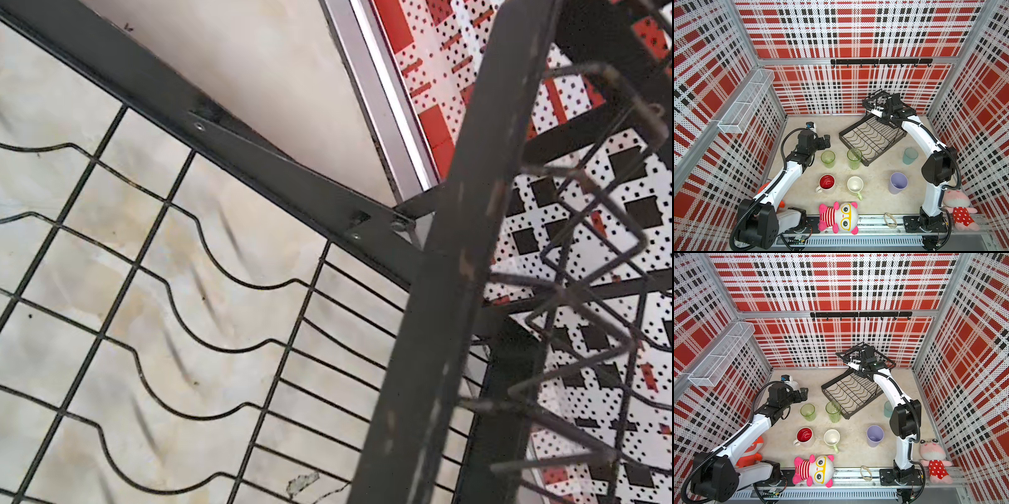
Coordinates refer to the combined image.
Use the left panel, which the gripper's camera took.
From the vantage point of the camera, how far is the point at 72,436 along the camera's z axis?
280 mm

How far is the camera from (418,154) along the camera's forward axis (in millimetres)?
447

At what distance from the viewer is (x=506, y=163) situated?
0.324ft

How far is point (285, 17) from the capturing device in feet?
1.261

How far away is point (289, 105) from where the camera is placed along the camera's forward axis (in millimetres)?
375

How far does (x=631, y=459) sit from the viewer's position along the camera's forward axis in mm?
393

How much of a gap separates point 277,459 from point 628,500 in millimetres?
288

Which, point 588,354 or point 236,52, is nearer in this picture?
point 236,52

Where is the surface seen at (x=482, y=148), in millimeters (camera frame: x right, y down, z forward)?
(29, -18, 105)

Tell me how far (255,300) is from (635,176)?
243mm

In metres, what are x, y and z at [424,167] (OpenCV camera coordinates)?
(0.074, -0.062, 0.446)

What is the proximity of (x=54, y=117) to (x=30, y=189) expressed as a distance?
3.7 centimetres

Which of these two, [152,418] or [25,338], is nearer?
[25,338]

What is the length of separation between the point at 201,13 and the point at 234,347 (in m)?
0.188

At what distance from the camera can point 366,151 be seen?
397 millimetres

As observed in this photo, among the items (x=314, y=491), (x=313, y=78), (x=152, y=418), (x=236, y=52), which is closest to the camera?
(x=152, y=418)

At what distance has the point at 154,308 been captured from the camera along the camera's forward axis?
30.8 cm
